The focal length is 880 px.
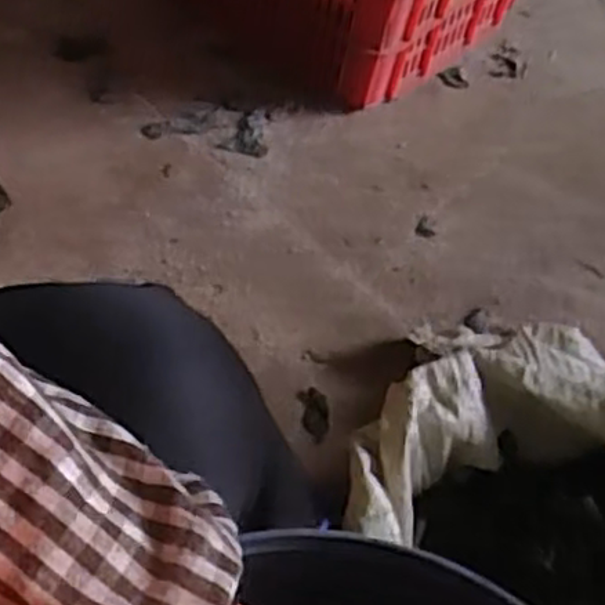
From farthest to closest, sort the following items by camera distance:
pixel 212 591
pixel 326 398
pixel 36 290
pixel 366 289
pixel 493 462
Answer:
pixel 366 289 → pixel 326 398 → pixel 493 462 → pixel 36 290 → pixel 212 591

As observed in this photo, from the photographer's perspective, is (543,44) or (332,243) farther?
(543,44)

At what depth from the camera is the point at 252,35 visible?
3.849 ft

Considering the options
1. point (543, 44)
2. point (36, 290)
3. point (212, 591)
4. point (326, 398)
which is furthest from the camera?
point (543, 44)

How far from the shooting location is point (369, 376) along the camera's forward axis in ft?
3.018

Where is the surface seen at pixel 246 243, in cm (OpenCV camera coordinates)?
(-6.6, -6.8, 101.8)

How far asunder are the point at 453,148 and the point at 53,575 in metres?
0.965

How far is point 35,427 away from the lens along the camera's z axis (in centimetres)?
26.5

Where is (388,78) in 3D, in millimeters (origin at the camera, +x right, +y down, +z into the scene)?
(105, -283, 1132)

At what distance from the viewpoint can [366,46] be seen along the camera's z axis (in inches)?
41.80

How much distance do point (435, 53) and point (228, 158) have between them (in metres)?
0.325

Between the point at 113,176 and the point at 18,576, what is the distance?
32.56 inches

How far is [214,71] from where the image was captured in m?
1.217

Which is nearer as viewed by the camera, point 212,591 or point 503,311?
point 212,591

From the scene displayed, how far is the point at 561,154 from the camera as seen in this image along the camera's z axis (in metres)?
1.163

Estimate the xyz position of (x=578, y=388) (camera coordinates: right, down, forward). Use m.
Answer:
(0.212, 0.067, 0.739)

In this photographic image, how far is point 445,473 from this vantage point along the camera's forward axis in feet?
2.598

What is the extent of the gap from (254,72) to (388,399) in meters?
0.615

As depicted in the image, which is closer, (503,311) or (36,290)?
(36,290)

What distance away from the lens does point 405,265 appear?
1023 millimetres

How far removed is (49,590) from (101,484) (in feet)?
0.126

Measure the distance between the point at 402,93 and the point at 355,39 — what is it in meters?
0.150

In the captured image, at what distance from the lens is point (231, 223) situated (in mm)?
1027
